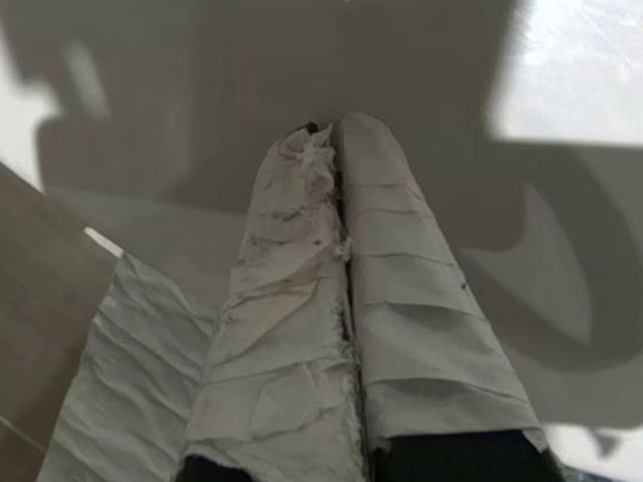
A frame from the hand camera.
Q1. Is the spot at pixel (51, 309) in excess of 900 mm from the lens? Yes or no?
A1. No

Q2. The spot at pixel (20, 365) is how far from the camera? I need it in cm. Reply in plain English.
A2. The estimated depth of the spot at pixel (20, 365) from the camera is 57.5 cm.

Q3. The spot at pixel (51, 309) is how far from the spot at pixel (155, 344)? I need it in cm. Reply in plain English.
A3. Straight-line distance, the spot at pixel (155, 344) to the spot at pixel (51, 309): 16.3 cm.

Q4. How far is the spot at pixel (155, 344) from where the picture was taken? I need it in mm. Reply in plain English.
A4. The distance between the lens and the spot at pixel (155, 344) is 527 mm.

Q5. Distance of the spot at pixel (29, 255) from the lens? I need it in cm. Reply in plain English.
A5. The spot at pixel (29, 255) sits 65.2 cm from the camera.

